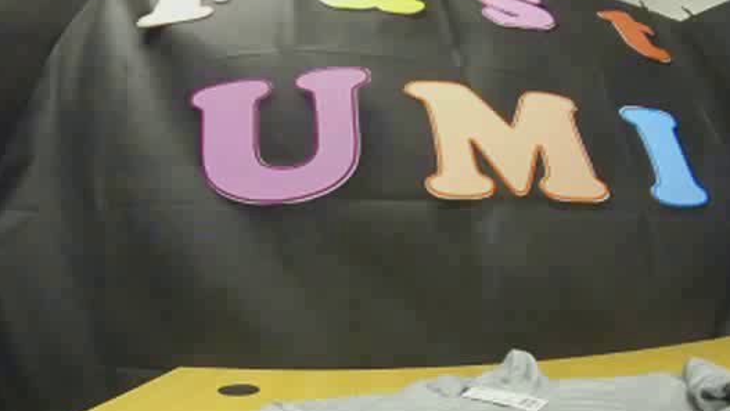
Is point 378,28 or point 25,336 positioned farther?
point 378,28

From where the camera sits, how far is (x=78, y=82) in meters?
0.703

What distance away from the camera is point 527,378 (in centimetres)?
49.5

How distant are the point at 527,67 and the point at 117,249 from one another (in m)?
0.850

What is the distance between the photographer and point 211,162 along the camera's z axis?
686mm

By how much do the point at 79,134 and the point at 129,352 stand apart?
45.5 centimetres

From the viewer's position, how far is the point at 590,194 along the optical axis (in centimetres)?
74.0

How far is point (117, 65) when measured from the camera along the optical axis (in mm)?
722

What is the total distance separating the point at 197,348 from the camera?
24.71 inches

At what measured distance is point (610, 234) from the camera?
0.715 metres

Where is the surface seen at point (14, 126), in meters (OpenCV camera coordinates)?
(-0.659, -0.216, 0.655)

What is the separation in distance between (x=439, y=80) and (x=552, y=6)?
0.421m

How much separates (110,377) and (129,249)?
0.822 ft

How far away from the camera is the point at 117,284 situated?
630 mm

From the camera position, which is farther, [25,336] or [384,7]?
[384,7]

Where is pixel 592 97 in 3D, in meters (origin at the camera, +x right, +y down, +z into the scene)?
(0.460, -0.266, 0.796)

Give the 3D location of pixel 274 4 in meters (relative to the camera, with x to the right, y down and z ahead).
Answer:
(-0.160, -0.465, 0.794)

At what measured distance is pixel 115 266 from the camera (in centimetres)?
63.6

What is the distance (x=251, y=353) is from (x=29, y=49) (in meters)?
0.812

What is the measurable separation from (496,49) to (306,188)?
508mm
